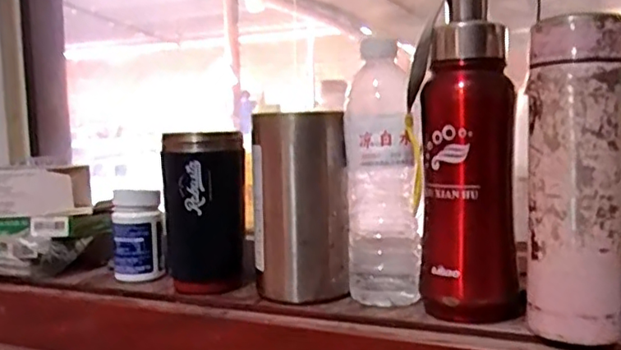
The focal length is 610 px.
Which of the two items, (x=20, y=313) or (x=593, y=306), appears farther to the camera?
(x=20, y=313)

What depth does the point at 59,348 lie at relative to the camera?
59.4 centimetres

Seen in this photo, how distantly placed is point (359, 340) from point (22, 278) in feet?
1.16

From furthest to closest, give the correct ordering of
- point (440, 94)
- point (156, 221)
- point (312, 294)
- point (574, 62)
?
point (156, 221) > point (312, 294) > point (440, 94) > point (574, 62)

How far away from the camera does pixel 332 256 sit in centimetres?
51.0

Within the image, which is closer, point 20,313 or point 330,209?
point 330,209

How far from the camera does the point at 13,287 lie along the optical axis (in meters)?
0.60

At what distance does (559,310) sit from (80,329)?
0.42 meters

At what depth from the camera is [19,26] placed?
70.0 centimetres

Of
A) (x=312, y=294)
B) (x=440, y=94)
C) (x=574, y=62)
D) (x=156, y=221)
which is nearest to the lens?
(x=574, y=62)

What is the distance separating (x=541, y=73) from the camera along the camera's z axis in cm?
40.3

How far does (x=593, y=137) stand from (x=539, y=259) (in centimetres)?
8.9

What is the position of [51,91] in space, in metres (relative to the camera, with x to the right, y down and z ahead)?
(-0.321, -0.103, 0.752)

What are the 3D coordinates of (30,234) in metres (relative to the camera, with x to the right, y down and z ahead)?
(-0.272, 0.058, 0.589)

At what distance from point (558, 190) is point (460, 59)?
0.12 m

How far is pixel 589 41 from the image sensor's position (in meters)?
0.38

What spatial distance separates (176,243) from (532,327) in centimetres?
30.8

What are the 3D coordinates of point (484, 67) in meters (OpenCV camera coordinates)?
(0.127, -0.078, 0.442)

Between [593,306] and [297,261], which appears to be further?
[297,261]

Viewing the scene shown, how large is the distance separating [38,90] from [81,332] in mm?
305

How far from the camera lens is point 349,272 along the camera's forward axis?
0.51 meters

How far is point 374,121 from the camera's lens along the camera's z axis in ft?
1.54

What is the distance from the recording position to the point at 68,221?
1.957ft
